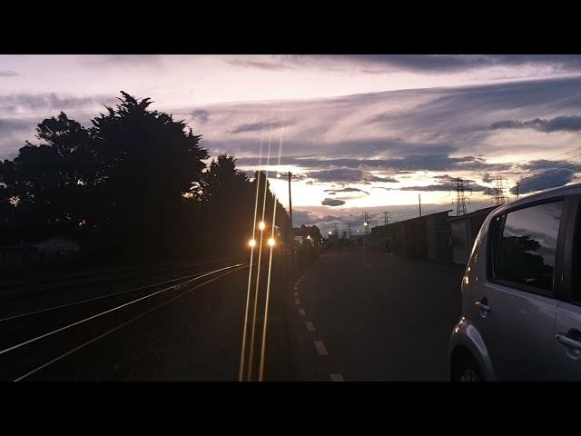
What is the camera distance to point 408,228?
59.3m

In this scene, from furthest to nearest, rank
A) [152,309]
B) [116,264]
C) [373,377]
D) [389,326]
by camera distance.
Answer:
[116,264] > [152,309] > [389,326] > [373,377]

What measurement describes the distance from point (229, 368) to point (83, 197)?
50905 mm

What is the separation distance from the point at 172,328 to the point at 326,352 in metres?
4.08

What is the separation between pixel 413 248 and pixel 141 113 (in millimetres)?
27545

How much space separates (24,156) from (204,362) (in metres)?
66.2

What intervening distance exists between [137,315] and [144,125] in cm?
4296

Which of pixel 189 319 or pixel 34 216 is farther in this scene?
pixel 34 216

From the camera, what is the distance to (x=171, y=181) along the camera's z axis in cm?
5516

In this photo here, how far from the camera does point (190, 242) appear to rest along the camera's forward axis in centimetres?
6162

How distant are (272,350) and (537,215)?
584 centimetres

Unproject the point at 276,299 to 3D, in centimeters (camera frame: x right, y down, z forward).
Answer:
(-41, 238, 1789)

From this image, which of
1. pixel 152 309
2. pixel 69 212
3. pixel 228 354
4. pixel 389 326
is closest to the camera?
pixel 228 354

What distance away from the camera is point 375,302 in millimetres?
16297

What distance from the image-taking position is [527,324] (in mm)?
3789

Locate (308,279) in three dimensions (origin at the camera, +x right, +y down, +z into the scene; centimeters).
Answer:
(79, 275, 2739)

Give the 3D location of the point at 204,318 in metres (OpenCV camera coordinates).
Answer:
(-1.90, 2.22, 13.49)

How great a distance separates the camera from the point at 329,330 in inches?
452

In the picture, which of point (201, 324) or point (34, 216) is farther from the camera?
point (34, 216)

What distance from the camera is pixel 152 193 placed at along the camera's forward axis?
174 ft

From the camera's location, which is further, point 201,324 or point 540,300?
point 201,324

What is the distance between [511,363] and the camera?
12.8ft

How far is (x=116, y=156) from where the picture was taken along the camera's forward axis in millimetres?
54094
